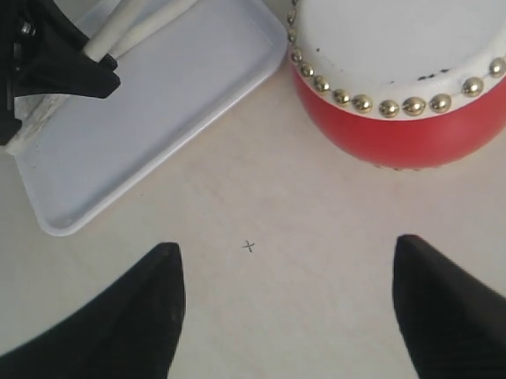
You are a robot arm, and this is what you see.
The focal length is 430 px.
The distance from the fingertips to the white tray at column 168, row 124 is 26.8cm.
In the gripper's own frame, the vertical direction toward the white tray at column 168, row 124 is down.
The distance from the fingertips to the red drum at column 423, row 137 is 12.5cm.
